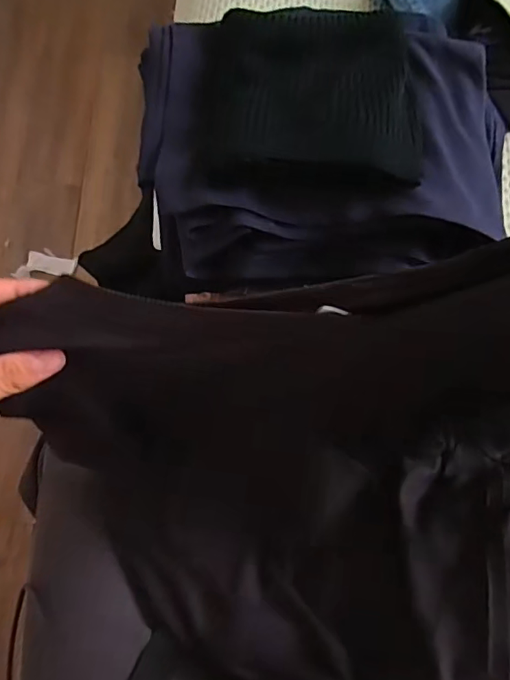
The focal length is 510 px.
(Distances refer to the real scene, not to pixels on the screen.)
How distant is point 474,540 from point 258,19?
18.45 inches

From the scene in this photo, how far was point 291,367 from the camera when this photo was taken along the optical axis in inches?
18.42

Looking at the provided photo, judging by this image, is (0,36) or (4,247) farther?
(0,36)

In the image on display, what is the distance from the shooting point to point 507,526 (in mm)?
404

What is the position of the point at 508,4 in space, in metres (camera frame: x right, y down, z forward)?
(0.310, -0.409, 0.614)

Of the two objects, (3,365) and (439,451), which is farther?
(439,451)

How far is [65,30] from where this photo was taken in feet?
4.364

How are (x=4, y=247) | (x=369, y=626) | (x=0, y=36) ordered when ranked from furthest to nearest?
(x=0, y=36)
(x=4, y=247)
(x=369, y=626)

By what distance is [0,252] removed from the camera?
1.136m

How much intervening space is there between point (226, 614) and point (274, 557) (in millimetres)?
61

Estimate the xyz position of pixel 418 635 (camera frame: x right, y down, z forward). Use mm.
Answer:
(128, 232, 392)

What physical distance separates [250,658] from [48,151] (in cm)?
118.6

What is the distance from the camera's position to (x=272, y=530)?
1.507 ft

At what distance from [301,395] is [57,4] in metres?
1.436

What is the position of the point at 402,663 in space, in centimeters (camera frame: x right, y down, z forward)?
(11.5, 25.1, 38.7)

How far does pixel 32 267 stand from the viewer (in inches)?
44.23

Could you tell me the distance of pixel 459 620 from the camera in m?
0.386

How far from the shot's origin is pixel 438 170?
0.408 m

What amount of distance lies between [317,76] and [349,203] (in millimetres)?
109

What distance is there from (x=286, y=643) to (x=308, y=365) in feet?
0.769

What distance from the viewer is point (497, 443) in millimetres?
492

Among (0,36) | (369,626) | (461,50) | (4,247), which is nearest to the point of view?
(369,626)

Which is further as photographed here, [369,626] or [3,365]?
[369,626]
